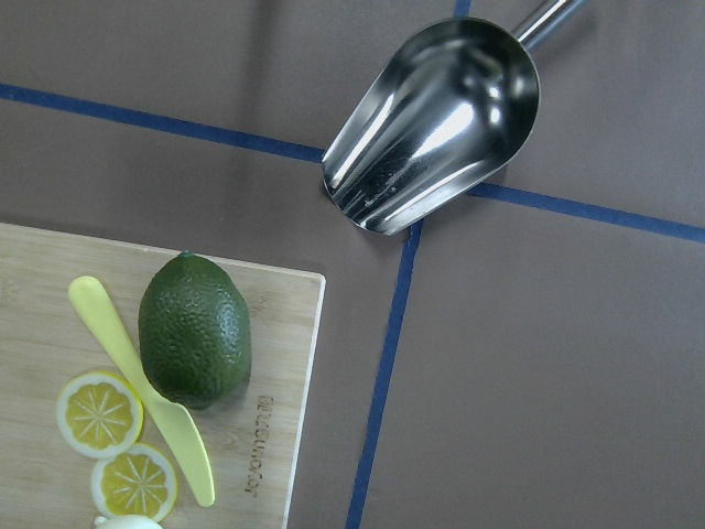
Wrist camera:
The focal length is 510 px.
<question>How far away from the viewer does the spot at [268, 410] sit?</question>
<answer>0.346 m</answer>
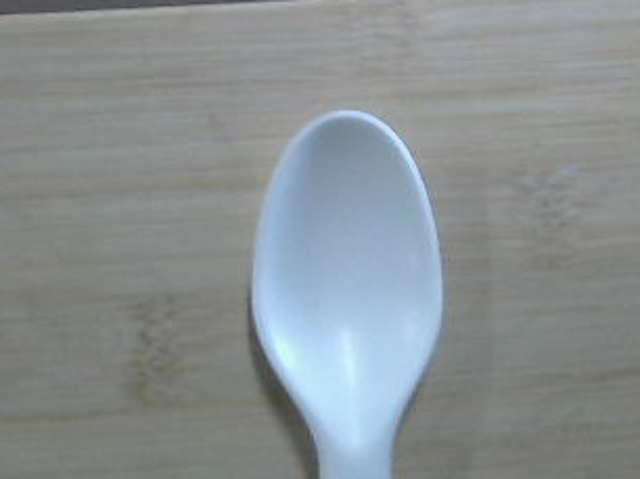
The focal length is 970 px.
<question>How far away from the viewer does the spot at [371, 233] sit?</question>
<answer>0.172 m</answer>
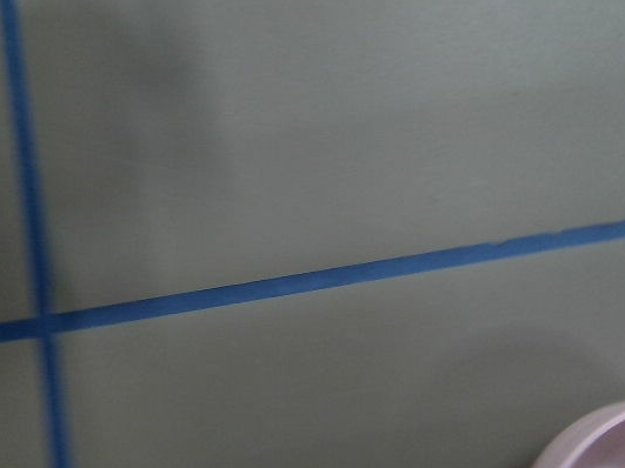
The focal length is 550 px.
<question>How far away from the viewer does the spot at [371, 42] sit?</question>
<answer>0.294 m</answer>
